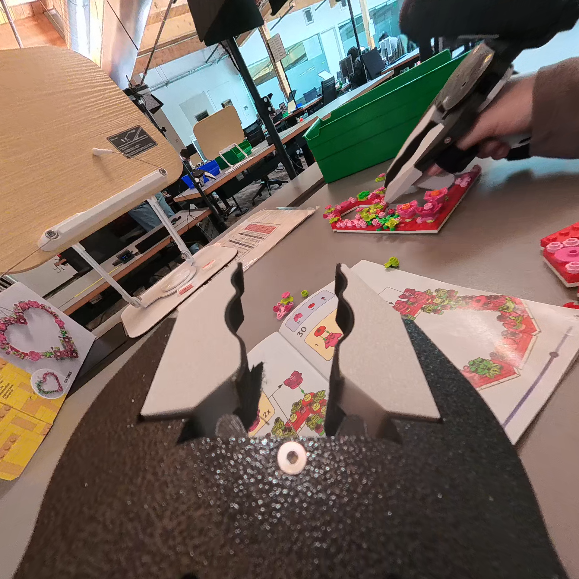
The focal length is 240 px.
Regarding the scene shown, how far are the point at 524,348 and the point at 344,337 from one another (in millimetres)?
115

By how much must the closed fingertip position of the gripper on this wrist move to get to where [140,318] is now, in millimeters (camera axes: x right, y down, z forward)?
(-252, 64, 259)

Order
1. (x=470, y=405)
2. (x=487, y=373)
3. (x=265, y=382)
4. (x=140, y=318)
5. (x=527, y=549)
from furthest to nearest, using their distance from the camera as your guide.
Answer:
(x=140, y=318) → (x=265, y=382) → (x=487, y=373) → (x=470, y=405) → (x=527, y=549)

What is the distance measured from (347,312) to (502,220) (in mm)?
221

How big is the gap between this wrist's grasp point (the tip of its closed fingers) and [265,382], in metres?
0.103

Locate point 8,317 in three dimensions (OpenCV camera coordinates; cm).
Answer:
(-37.5, 3.7, 32.4)

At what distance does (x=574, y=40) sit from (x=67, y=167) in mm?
982

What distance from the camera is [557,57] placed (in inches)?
18.70

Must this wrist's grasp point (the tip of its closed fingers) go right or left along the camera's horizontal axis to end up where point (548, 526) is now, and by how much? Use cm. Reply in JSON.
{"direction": "right", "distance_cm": 9.9}

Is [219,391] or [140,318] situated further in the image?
[140,318]

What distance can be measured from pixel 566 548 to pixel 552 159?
0.331 metres

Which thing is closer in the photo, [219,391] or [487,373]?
[219,391]

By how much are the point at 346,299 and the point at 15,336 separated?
44.1 cm

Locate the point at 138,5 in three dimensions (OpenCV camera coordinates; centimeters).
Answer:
(-178.7, -335.8, 287.0)

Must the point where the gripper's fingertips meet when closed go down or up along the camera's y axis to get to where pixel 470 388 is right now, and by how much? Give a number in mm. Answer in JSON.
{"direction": "down", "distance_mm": 43}

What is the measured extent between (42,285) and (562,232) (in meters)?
6.219

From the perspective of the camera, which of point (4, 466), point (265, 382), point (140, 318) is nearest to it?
point (265, 382)

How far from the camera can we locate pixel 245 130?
2529 mm

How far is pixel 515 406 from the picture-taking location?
120mm

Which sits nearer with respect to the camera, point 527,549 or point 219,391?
point 527,549

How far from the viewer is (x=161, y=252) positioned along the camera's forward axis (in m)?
1.565

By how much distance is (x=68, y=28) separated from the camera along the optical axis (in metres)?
2.931

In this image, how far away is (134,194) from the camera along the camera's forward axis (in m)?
0.374

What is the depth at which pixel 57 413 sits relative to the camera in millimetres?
310

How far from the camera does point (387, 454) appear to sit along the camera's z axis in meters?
0.050

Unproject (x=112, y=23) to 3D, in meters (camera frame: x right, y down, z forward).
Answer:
(-2.387, -3.590, 3.284)

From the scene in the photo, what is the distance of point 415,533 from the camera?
4.1 cm
